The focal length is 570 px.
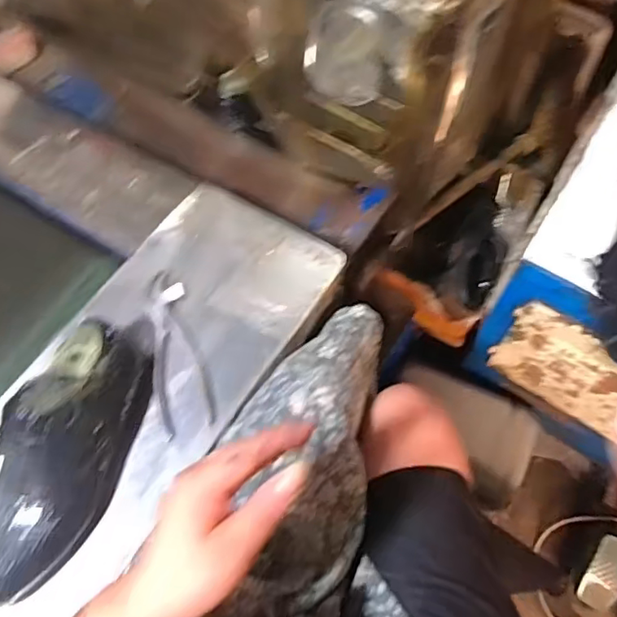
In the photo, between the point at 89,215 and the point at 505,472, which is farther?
the point at 505,472

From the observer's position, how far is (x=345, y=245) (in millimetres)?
781

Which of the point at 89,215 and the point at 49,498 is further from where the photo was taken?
the point at 89,215

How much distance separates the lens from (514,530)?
128.1cm

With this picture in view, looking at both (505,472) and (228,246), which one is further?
(505,472)

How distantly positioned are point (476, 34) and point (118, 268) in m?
0.476

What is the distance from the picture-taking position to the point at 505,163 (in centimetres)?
118.1

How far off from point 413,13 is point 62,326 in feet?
1.649

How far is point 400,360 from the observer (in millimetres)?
1212

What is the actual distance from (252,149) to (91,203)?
276 mm

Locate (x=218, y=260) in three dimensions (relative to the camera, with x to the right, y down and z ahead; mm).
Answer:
(-104, -61, 687)

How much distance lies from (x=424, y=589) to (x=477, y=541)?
0.084 metres

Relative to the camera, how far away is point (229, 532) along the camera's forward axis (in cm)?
34.6

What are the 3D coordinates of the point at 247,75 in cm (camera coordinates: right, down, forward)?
(-7.8, -31.4, 75.6)

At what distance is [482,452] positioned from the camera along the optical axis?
1115mm

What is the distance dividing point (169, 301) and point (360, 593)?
1.200 feet

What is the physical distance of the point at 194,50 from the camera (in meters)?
0.866

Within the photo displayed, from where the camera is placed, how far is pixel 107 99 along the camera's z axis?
925mm

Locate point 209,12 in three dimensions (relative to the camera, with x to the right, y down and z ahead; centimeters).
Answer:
(-13.7, -42.0, 79.9)

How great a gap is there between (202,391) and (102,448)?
11.1 cm

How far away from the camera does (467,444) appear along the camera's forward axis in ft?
3.672

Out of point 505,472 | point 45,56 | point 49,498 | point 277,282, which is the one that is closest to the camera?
point 49,498

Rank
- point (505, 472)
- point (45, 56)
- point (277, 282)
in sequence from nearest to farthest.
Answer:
point (277, 282) < point (45, 56) < point (505, 472)
